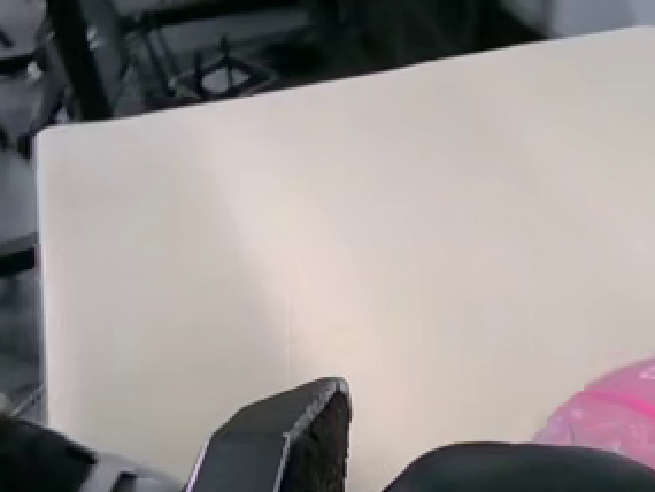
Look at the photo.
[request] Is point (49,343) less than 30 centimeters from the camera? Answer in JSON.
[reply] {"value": false}
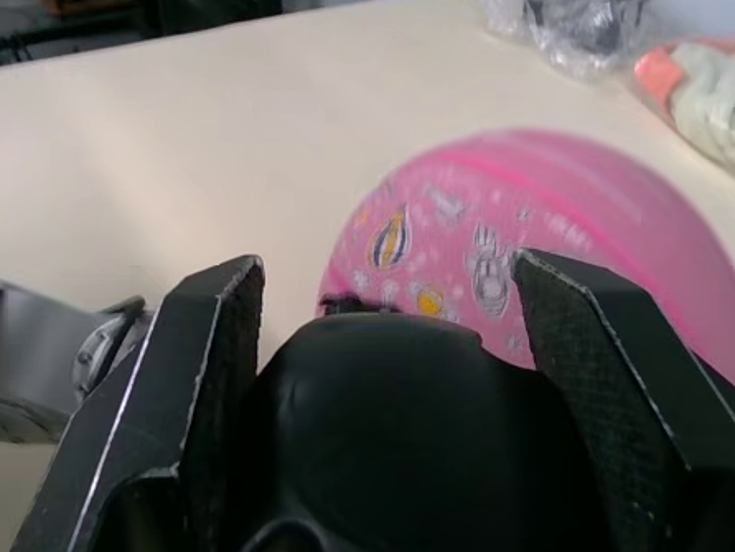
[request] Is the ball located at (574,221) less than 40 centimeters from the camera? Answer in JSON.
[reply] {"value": true}
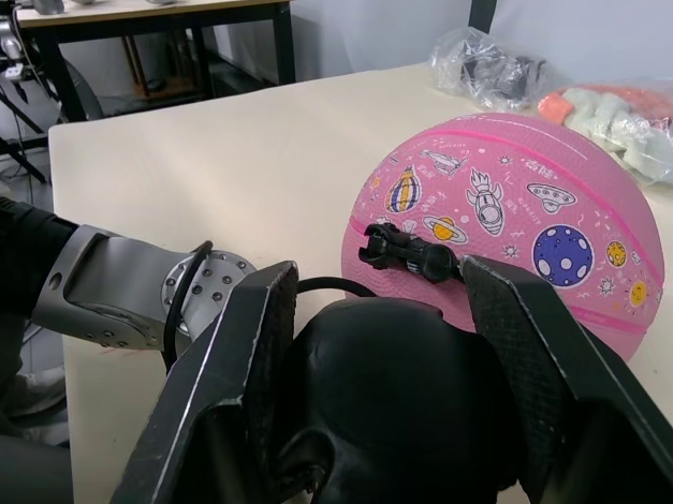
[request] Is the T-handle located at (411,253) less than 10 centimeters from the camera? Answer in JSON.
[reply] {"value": false}
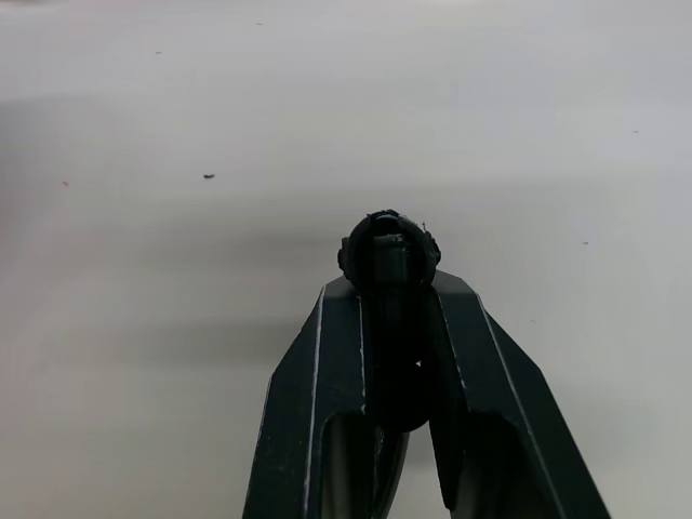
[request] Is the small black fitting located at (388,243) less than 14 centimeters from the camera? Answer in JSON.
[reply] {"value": true}
